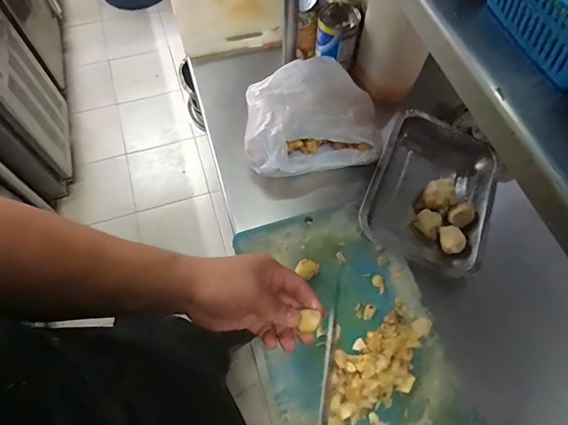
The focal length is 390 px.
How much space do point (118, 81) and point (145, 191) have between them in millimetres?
538

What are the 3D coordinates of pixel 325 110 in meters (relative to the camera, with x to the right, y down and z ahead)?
(0.067, -0.165, 0.621)

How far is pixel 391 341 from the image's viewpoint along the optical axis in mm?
513

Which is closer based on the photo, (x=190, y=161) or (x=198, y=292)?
(x=198, y=292)

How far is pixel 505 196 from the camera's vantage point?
0.61 metres

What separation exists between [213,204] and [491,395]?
3.811ft

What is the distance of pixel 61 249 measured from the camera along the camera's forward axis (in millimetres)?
348

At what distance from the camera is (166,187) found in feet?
4.99

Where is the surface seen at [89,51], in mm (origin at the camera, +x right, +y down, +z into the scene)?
(-884, -733, 1751)

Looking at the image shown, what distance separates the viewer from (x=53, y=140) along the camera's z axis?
1.22 meters

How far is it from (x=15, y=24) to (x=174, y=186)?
731mm

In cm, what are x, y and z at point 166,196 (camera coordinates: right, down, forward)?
(-45.8, -6.3, 149.9)

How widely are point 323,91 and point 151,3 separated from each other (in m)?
1.60

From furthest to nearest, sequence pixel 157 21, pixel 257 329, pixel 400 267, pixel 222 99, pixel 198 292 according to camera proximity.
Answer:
1. pixel 157 21
2. pixel 222 99
3. pixel 400 267
4. pixel 257 329
5. pixel 198 292

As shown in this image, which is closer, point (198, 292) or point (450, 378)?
point (198, 292)

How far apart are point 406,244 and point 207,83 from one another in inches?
18.87

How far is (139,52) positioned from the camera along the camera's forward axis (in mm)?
1715

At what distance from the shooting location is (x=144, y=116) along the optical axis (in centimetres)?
162.3

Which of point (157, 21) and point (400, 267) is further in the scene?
point (157, 21)

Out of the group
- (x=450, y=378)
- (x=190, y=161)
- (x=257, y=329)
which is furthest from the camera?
(x=190, y=161)

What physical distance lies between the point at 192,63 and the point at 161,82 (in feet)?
3.47

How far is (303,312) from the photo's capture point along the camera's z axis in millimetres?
401

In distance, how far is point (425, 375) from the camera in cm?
49.9
